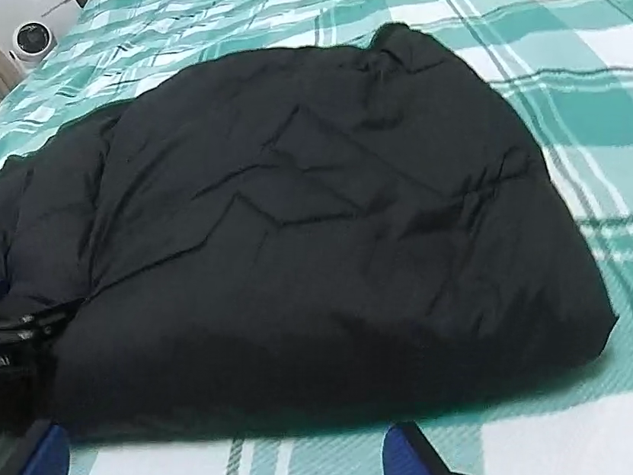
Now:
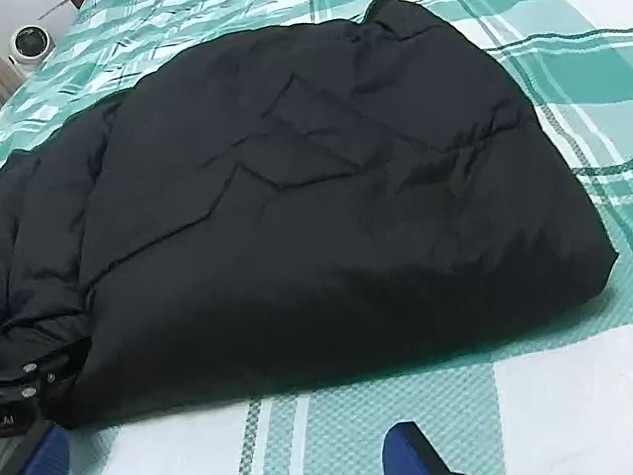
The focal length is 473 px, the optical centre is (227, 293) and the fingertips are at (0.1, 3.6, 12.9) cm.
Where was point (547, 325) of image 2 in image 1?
[539, 389]
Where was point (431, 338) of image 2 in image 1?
[422, 394]
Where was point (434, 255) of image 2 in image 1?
[433, 307]
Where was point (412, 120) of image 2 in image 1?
[418, 161]
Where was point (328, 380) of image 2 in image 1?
[314, 428]
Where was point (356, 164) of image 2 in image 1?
[359, 205]
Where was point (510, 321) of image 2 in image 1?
[503, 382]
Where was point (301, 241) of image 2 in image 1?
[296, 286]
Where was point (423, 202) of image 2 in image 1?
[425, 250]
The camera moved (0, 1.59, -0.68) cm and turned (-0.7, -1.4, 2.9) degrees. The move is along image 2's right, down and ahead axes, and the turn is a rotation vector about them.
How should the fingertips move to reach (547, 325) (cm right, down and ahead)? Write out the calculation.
In image 1: (539, 389)
Lens distortion: too large to triangulate
Depth ≈ 16.3 cm
Right of the camera ≈ 13.3 cm
Down from the camera ≈ 1.3 cm
Offset = (right, down, depth) - fingertips = (13.3, 1.3, 16.3) - (0.1, 3.6, 12.9) = (13.2, -2.3, 3.4) cm
If I closed now, would that point be between the fingertips? no
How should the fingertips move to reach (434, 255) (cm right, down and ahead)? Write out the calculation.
In image 1: (433, 307)
Lens distortion: too large to triangulate
Depth ≈ 15.3 cm
Right of the camera ≈ 7.2 cm
Down from the camera ≈ -1.3 cm
Offset = (right, down, depth) - fingertips = (7.2, -1.3, 15.3) - (0.1, 3.6, 12.9) = (7.1, -4.9, 2.4) cm
If I closed now, would that point be between the fingertips? no
